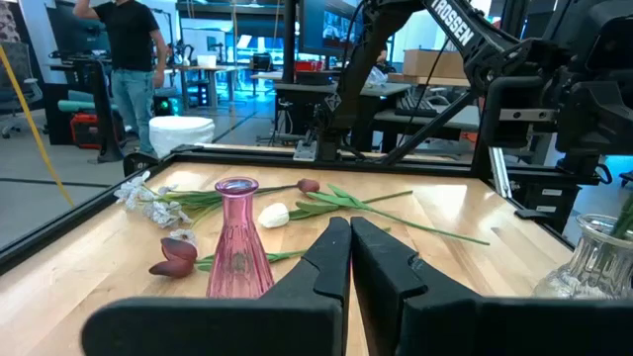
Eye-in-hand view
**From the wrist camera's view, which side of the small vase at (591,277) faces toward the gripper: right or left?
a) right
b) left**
b)

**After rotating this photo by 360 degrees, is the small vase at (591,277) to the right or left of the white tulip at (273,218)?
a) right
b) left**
a)

